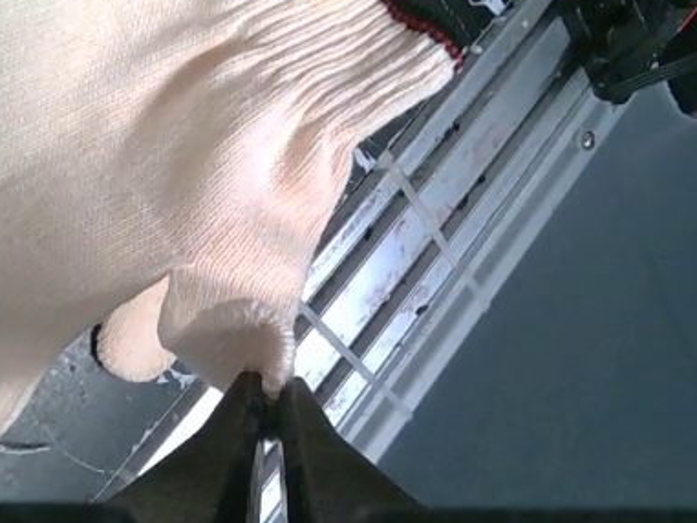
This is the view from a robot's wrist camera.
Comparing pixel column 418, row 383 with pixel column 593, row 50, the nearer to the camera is pixel column 418, row 383.
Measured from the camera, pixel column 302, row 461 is 94 millimeters away.
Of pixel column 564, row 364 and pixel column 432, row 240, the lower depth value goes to pixel column 432, row 240.
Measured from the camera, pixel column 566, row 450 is 400 millimeters away.
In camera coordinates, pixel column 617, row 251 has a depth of 416 millimeters.
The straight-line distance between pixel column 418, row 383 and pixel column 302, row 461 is 234 millimeters.
